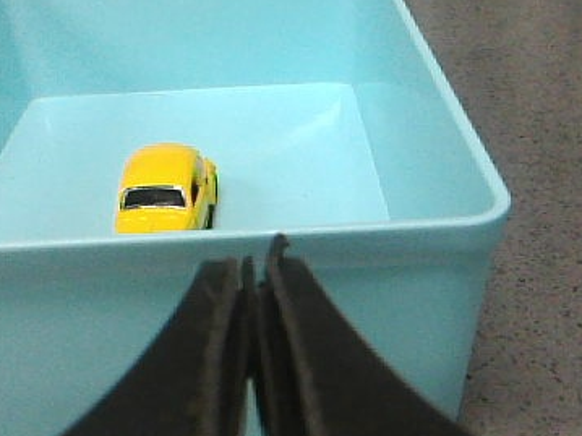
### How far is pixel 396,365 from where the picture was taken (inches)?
About 10.3 in

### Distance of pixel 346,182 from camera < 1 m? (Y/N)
Y

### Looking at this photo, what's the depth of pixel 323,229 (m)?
About 0.223 m

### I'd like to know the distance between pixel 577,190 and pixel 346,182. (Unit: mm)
About 116 mm

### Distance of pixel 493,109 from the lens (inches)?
About 19.4 in

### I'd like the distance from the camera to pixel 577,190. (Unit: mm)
About 414 mm

